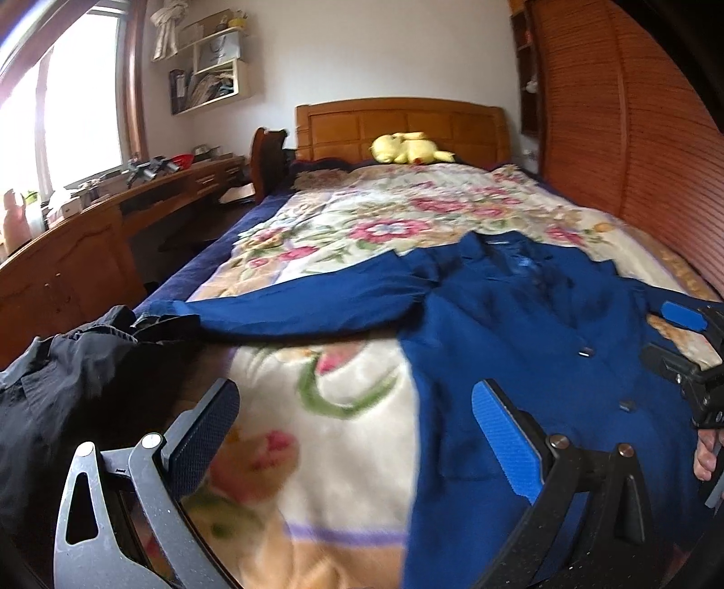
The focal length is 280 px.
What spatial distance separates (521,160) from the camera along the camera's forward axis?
1.537 metres

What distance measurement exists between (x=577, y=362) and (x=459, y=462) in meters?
0.192

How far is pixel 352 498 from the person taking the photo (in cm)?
17.3

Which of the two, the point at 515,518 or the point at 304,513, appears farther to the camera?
the point at 304,513

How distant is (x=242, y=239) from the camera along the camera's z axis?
27.03 inches

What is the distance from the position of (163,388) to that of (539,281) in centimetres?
52.7

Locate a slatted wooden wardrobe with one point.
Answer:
[634, 150]

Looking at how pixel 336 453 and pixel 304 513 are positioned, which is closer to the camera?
pixel 304 513

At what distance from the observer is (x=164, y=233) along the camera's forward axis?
103.7cm

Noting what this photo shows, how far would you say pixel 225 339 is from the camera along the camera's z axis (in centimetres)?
34.6

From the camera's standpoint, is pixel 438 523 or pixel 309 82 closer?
pixel 438 523

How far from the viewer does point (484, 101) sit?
136.7 cm

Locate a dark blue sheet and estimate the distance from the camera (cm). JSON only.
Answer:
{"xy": [198, 258], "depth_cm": 59.8}

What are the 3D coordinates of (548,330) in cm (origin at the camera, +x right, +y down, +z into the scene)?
(24.8, 3.3, 29.3)

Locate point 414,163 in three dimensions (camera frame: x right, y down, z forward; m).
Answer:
(0.333, -0.790, 1.397)

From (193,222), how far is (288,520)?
1405 millimetres

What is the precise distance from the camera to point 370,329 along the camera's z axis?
0.347 m

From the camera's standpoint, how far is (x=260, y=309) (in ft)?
1.260

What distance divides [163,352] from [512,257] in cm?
56.1
